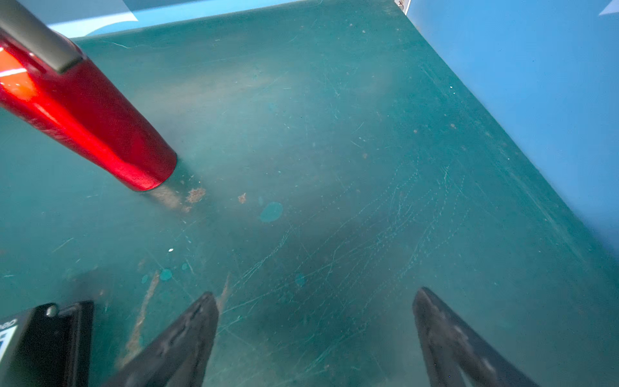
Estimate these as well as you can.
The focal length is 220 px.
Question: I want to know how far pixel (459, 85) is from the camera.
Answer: Estimated at 9.6 inches.

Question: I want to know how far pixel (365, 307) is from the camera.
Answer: Estimated at 5.7 inches.

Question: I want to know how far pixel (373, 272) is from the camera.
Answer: Estimated at 6.1 inches.

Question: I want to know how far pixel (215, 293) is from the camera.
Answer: Estimated at 5.9 inches.

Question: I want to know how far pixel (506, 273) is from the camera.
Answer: Estimated at 6.0 inches.

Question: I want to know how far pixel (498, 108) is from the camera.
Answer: Estimated at 8.7 inches.

